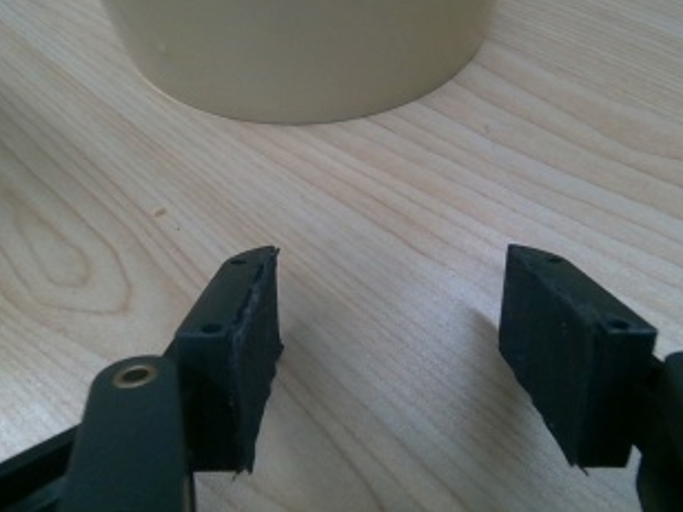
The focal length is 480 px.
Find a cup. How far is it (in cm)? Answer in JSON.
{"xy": [267, 52], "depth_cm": 12.2}
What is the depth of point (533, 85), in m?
0.153
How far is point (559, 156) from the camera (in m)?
0.138
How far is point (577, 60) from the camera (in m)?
0.160
